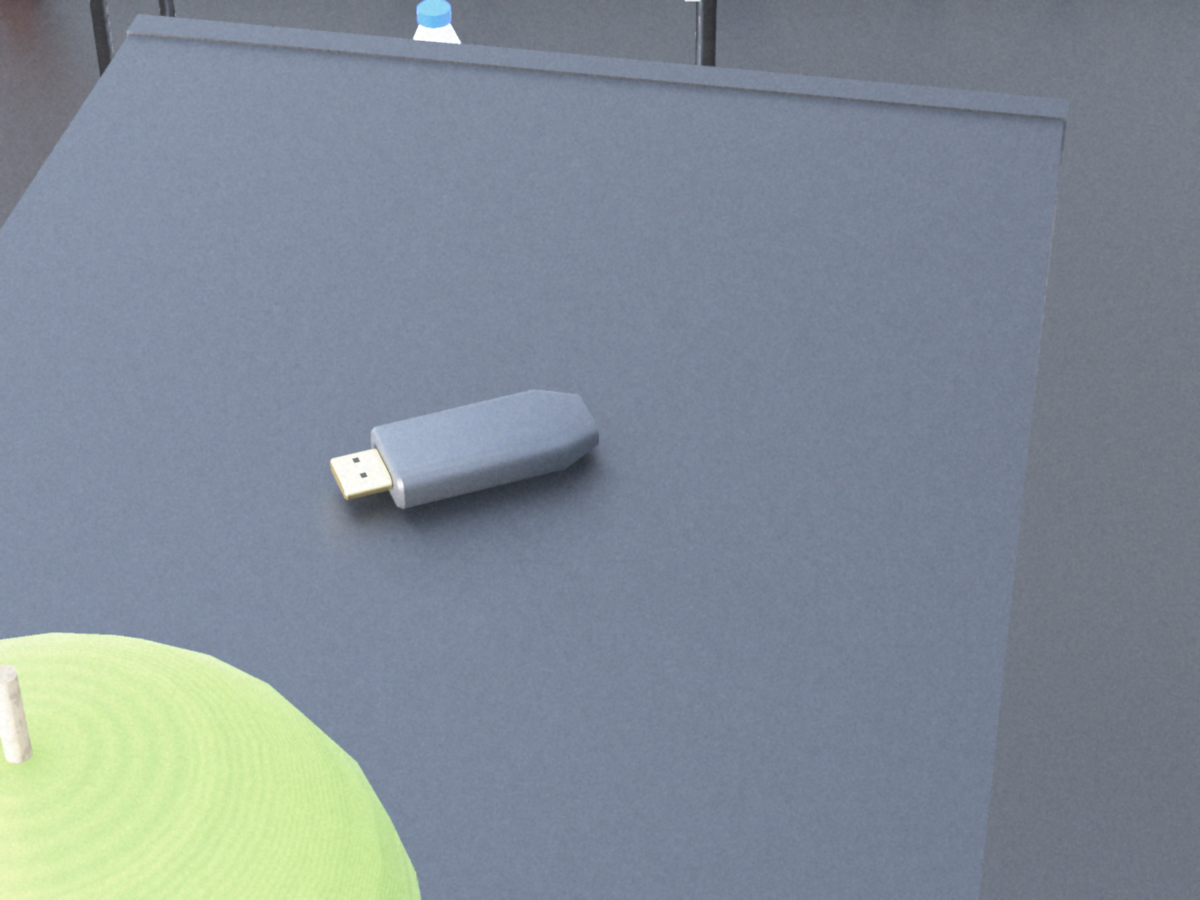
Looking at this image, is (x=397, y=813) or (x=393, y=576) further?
(x=393, y=576)

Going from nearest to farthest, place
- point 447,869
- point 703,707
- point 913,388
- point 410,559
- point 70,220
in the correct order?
1. point 447,869
2. point 703,707
3. point 410,559
4. point 913,388
5. point 70,220

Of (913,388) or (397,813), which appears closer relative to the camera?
(397,813)

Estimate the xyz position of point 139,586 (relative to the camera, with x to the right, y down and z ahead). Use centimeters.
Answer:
(-6.3, 1.9, 36.6)

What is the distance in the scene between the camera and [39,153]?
2.96m

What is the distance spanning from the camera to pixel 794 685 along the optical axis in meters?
0.35

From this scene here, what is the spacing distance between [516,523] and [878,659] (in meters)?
0.06

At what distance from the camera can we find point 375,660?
35.4 centimetres

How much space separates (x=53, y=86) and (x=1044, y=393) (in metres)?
1.22

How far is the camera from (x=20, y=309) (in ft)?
1.37

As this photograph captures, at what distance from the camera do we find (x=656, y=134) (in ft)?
1.50

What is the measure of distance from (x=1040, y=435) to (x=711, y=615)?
2232 mm

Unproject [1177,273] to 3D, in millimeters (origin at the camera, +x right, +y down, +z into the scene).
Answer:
(601, -184, 2764)

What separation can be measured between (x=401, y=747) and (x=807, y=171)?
0.486 ft

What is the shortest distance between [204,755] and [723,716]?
109mm

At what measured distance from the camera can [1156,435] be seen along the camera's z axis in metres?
2.55

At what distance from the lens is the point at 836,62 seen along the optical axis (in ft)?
10.19

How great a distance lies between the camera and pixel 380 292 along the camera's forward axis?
42.0 centimetres

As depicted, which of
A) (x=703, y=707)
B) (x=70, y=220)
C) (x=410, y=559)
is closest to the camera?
(x=703, y=707)

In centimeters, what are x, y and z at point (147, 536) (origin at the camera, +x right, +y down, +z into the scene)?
(-6.4, 1.2, 37.4)

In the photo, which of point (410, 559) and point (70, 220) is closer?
point (410, 559)

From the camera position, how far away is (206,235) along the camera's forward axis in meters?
0.43

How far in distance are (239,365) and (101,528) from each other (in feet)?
0.14
